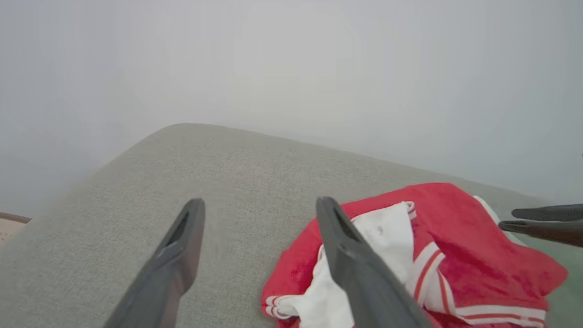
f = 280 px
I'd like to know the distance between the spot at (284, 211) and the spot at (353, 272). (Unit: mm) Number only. 265
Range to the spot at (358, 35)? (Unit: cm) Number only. 56.0
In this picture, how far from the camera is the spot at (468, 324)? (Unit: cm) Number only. 23.1
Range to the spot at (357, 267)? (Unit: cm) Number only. 7.4
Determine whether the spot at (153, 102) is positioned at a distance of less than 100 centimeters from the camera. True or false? True
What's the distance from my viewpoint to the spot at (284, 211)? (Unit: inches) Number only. 13.3
